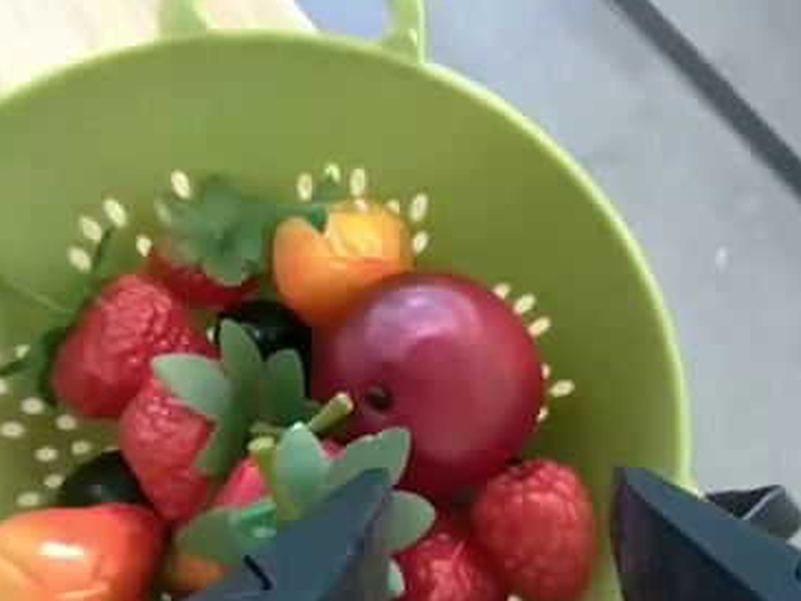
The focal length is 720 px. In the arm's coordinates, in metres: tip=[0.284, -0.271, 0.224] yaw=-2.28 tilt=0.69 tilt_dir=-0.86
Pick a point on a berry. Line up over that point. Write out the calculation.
Berry: pixel (532, 507)
Where the gripper would land: (484, 527)
Offset right in the image ≈ 0.009 m
Offset up in the image ≈ 0.004 m
Image right, in the arm's axes = (cos(yaw), sin(yaw)) = (cos(-2.28), sin(-2.28)) = (-0.651, -0.759)
Image up, in the arm's axes = (-sin(yaw), cos(yaw)) = (0.759, -0.651)
Move = offset right * image right + offset up * image up = 0.009 * (-0.651, -0.759) + 0.004 * (0.759, -0.651) = (-0.003, -0.009) m
New position = tip + move = (0.284, -0.271) + (-0.003, -0.009) = (0.281, -0.280) m
Distance to move = sqrt((-0.003)^2 + (-0.009)^2) = 0.009 m
Already lined up (within 0.02 m)? 0.009 < 0.02, so yes
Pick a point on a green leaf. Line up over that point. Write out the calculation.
Green leaf: pixel (192, 376)
Where the gripper would land: (484, 527)
Offset right in the image ≈ -0.054 m
Offset up in the image ≈ 0.025 m
Image right, in the arm's axes = (cos(yaw), sin(yaw)) = (cos(-2.28), sin(-2.28)) = (-0.651, -0.759)
Image up, in the arm's axes = (-sin(yaw), cos(yaw)) = (0.759, -0.651)
Move = offset right * image right + offset up * image up = -0.054 * (-0.651, -0.759) + 0.025 * (0.759, -0.651) = (0.054, 0.025) m
New position = tip + move = (0.284, -0.271) + (0.054, 0.025) = (0.338, -0.246) m
Distance to move = sqrt(0.054^2 + 0.025^2) = 0.060 m
Already lined up (within 0.02 m)? 0.060 >= 0.02, so no
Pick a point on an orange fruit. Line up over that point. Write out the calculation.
Orange fruit: pixel (332, 264)
Where the gripper would land: (484, 527)
Offset right in the image ≈ -0.031 m
Offset up in the image ≈ 0.055 m
Image right, in the arm's axes = (cos(yaw), sin(yaw)) = (cos(-2.28), sin(-2.28)) = (-0.651, -0.759)
Image up, in the arm's axes = (-sin(yaw), cos(yaw)) = (0.759, -0.651)
Move = offset right * image right + offset up * image up = -0.031 * (-0.651, -0.759) + 0.055 * (0.759, -0.651) = (0.062, -0.012) m
New position = tip + move = (0.284, -0.271) + (0.062, -0.012) = (0.346, -0.283) m
Distance to move = sqrt(0.062^2 + (-0.012)^2) = 0.063 m
Already lined up (within 0.02 m)? 0.063 >= 0.02, so no
